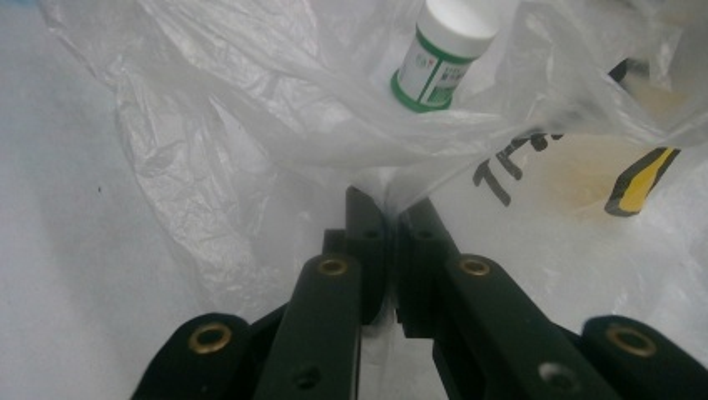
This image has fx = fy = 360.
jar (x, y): column 439, row 57
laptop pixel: no laptop in view
